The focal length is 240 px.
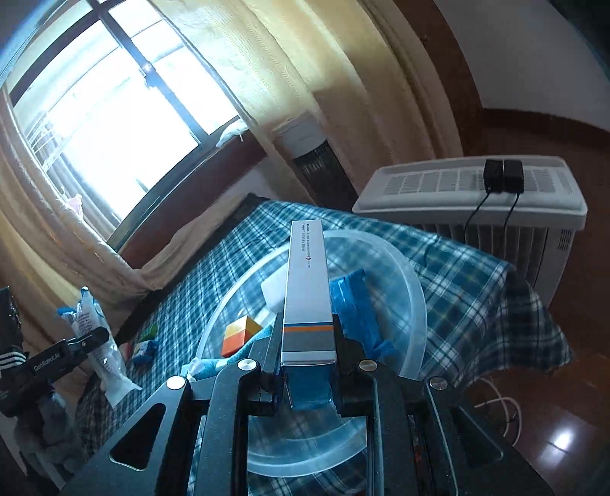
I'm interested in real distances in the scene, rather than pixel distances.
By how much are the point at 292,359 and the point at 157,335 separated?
449mm

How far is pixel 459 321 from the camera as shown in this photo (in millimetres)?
131

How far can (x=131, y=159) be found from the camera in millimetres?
589

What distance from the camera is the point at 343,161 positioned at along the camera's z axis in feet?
2.12

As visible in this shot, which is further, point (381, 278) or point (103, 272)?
point (103, 272)

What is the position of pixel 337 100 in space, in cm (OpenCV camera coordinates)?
(11.0, -53.9, 66.6)

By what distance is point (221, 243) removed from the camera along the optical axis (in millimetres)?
507

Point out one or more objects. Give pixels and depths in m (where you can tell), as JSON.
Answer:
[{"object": "clear plastic bowl", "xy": [414, 290]}, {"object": "white heater", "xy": [473, 202], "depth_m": 0.344}, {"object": "white box", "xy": [273, 292], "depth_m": 0.229}]

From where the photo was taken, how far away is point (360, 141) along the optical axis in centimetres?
76.3

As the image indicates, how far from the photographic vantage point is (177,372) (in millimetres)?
274

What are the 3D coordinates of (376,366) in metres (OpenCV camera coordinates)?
(0.026, 0.039, 0.077)

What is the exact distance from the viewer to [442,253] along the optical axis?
176 mm

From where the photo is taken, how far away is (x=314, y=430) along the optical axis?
137 millimetres

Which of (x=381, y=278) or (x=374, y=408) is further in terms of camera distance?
(x=381, y=278)

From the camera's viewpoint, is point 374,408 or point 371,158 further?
point 371,158

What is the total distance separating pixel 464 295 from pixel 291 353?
135 mm

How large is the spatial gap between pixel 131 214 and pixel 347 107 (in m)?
0.83

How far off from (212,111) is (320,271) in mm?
797
